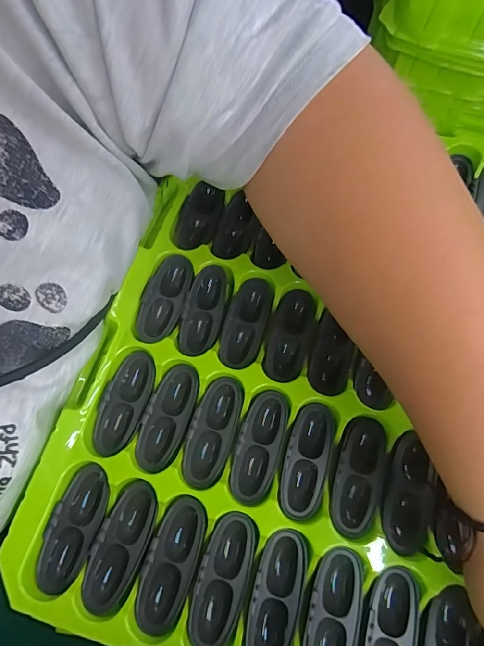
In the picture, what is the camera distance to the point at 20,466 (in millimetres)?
216

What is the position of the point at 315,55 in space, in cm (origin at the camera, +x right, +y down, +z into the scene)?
(3.2, -11.5, 16.4)

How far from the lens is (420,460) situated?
234 millimetres

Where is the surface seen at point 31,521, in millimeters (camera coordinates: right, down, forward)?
(-121, 113, 217)

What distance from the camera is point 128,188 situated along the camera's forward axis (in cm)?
21.3

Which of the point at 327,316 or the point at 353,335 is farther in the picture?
the point at 327,316

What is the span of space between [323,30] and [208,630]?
301 mm

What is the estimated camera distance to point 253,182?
0.207 m

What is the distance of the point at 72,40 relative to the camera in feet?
0.473

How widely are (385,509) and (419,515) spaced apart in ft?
0.067

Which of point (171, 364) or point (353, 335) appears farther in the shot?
point (171, 364)

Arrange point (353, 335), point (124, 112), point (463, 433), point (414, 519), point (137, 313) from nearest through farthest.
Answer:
point (463, 433), point (124, 112), point (353, 335), point (414, 519), point (137, 313)

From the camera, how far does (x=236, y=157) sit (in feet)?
0.619

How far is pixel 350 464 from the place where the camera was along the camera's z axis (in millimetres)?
231

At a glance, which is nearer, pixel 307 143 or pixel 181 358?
pixel 307 143

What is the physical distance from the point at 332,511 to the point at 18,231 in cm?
22.4

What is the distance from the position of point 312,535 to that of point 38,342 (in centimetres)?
18.6

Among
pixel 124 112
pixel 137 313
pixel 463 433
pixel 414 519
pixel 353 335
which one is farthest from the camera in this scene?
pixel 137 313

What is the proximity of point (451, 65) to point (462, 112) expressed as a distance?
0.043 metres

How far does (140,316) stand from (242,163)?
0.411ft

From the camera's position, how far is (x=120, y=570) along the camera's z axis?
8.47 inches

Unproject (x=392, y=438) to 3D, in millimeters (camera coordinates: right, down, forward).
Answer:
(93, 72, 233)

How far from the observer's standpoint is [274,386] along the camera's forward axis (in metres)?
0.244
